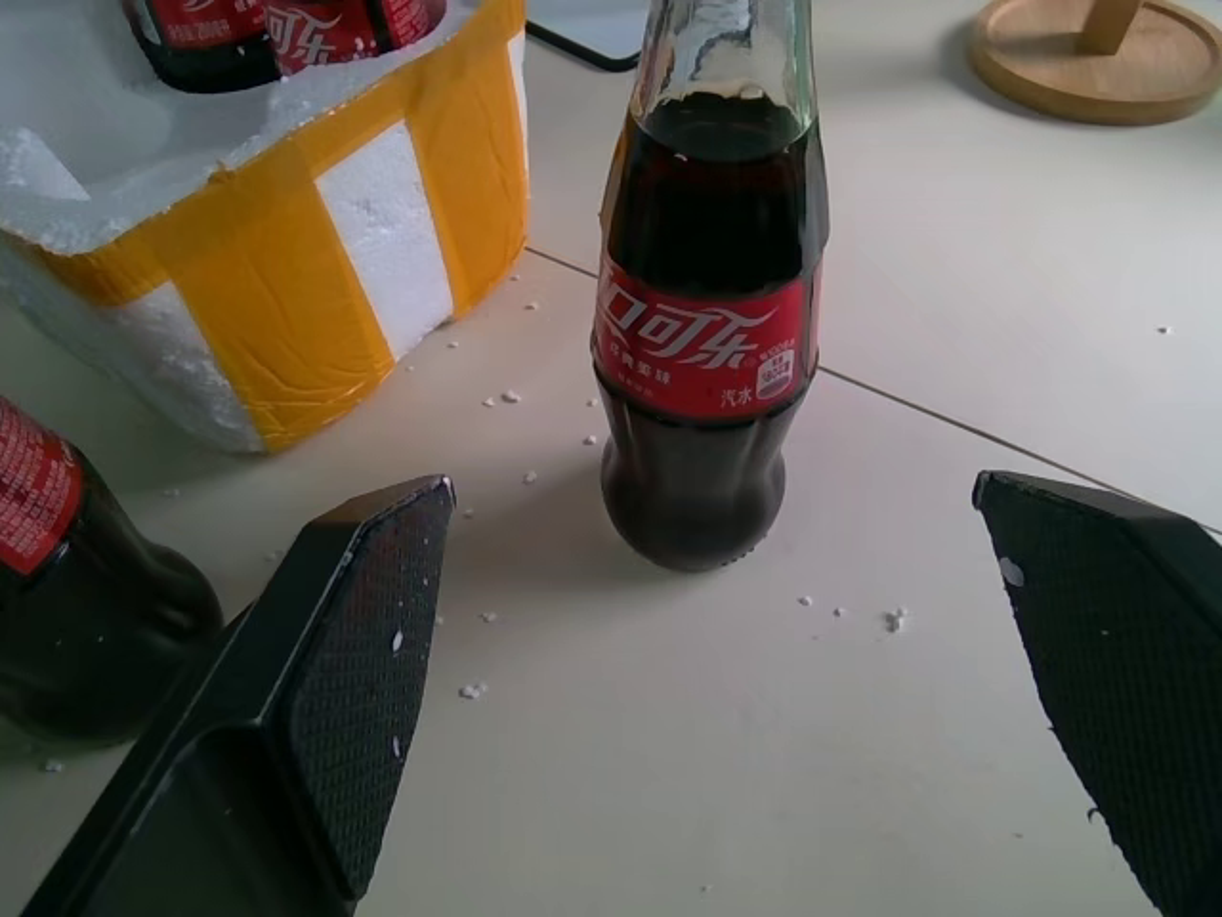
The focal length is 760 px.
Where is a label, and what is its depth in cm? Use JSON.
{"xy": [694, 358], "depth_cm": 15.5}
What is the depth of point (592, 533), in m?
0.240
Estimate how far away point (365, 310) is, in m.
0.252
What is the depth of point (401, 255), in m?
0.256
